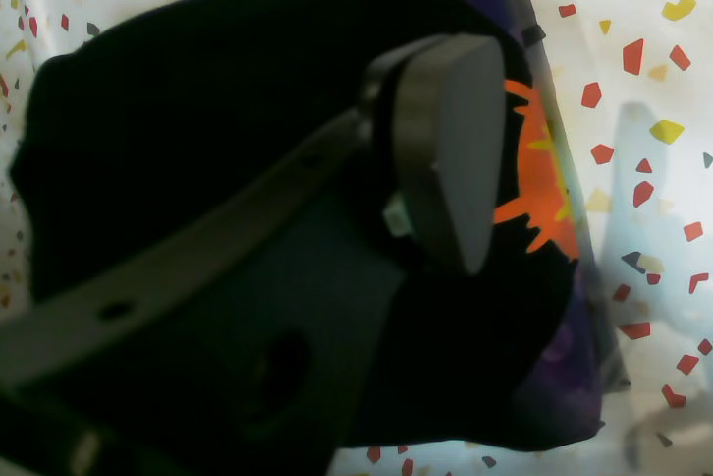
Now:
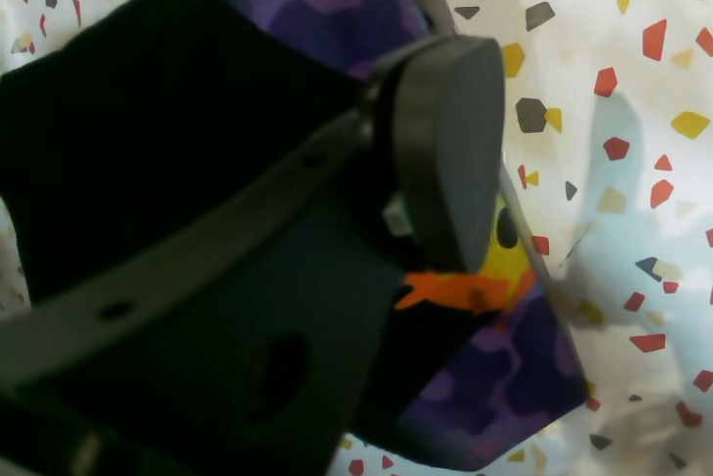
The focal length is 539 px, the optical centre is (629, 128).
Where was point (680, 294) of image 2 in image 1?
[662, 285]
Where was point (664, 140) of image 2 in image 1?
[644, 145]
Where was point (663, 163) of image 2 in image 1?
[644, 166]
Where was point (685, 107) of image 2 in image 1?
[662, 116]
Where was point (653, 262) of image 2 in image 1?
[637, 256]
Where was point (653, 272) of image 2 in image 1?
[637, 266]
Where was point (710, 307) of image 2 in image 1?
[689, 296]
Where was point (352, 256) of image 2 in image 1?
on the gripper
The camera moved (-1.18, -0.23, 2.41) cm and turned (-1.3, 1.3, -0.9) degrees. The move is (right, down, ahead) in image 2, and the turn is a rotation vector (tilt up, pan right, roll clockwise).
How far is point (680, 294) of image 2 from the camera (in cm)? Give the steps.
Same point in image 1: (662, 285)
Lens distortion: small
With the camera's turn undone = (662, 285) rotated by (1.3, -1.3, 0.9) degrees = (647, 272)
Disparity in x = 647 - 680 = -33 px
Pixels from centre = 647 - 629 = 18 px
Depth = (focal length * move right - pixels from centre * move ahead) / disparity = (539 * (-1.18) - 18 * 2.41) / (-33) = (-636.02 - 43.38) / (-33) = -679.4 / (-33) = 20.6 cm
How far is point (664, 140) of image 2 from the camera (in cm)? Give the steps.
Same point in image 1: (644, 145)
Lens distortion: small
With the camera's turn undone = (644, 145) rotated by (1.3, -1.3, 0.9) degrees = (632, 133)
Disparity in x = 632 - 664 = -32 px
Pixels from centre = 632 - 629 = 3 px
Depth = (focal length * move right - pixels from centre * move ahead) / disparity = (539 * (-1.18) - 3 * 2.41) / (-32) = (-636.02 - 7.23) / (-32) = -643.25 / (-32) = 20.1 cm
